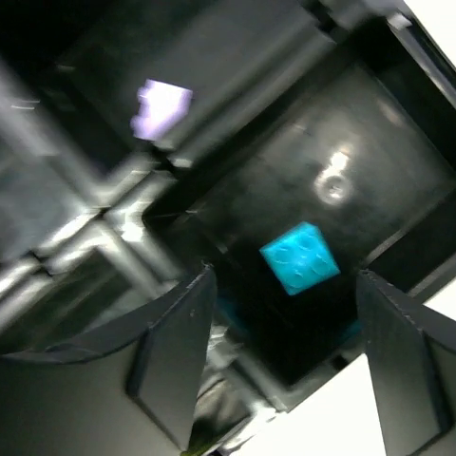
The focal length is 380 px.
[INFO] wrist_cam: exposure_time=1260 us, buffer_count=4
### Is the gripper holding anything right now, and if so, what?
No, nothing

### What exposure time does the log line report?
1260 us

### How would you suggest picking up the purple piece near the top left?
Pinch it gently by its sides

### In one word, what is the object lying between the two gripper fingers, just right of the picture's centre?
Block

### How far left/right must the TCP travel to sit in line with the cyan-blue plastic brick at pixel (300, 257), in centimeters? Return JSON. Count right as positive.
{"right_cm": 0.9}

